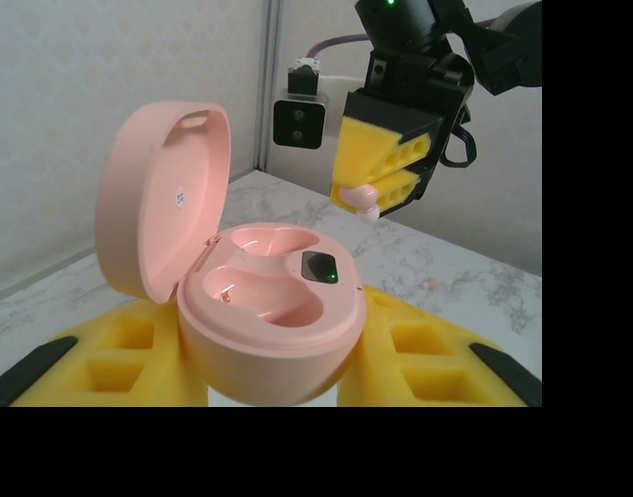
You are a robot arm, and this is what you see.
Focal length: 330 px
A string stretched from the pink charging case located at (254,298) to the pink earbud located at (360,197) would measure 12 cm.
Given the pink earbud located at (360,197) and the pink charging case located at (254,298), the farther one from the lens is the pink earbud.
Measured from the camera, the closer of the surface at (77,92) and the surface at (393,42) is the surface at (393,42).
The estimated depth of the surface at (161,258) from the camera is 7 cm.
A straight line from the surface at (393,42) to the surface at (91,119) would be 43 cm long.
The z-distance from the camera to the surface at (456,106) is 19 cm.
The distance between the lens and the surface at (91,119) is 50 cm.
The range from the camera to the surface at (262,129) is 87 cm.
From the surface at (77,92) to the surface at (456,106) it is 48 cm.
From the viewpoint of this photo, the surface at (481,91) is 59 cm away.
